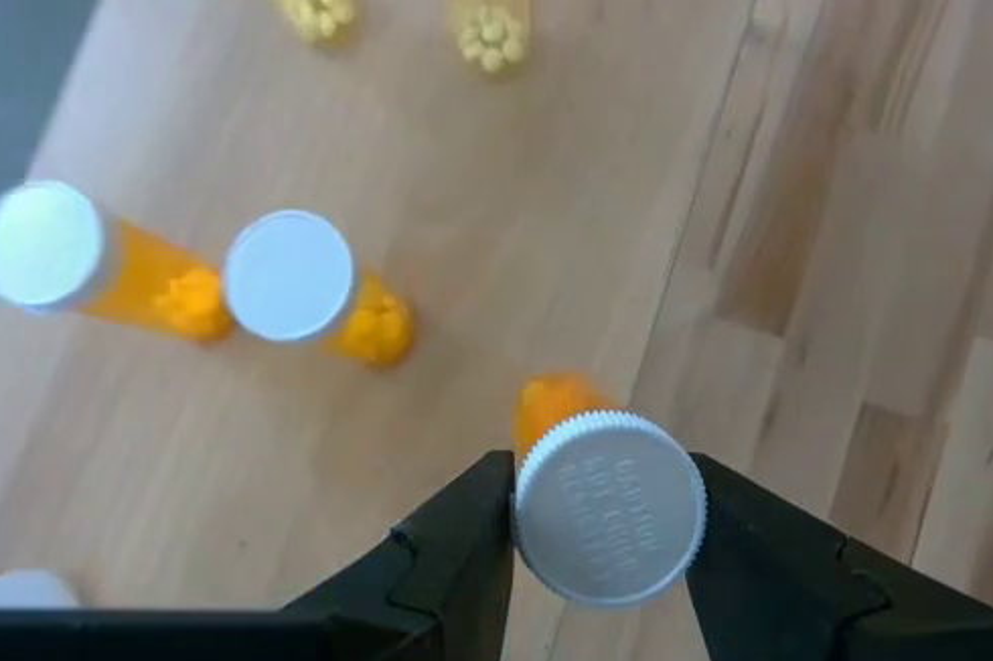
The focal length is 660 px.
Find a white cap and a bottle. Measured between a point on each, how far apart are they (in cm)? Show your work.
White cap: pixel (288, 270), depth: about 12.9 cm
Bottle: pixel (67, 260), depth: about 13.3 cm
Offset in the image plane: about 4.7 cm
Depth offset = 13.3 - 12.9 = 0.4 cm
Distance = sqrt(offset in the image plane^2 + depth offset^2) = sqrt(4.7^2 + 0.4^2) = 4.7 cm
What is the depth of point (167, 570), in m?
0.188
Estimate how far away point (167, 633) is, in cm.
3.4
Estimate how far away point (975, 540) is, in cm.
31.7
